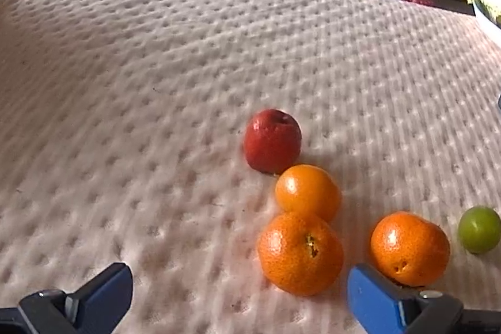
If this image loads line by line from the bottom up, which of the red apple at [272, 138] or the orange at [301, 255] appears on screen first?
The orange.

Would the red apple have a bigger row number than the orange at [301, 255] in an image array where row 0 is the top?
No.

